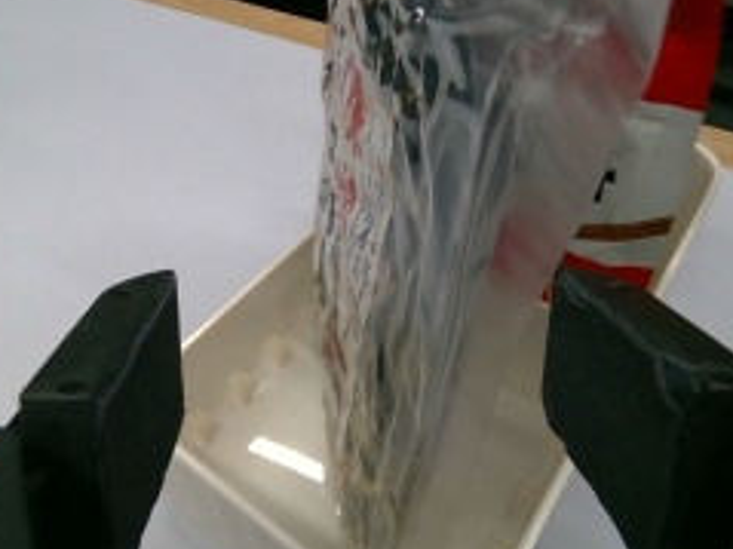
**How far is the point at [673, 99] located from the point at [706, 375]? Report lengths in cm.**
That's roughly 15.8 cm.

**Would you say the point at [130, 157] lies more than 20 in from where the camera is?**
No

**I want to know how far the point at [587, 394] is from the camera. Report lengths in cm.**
9.1 cm or so.

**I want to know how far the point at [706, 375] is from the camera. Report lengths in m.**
It's roughly 0.072 m from the lens.

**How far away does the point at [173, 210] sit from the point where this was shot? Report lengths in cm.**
39.6 cm or so.

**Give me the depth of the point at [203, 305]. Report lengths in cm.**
Close to 34.3 cm.

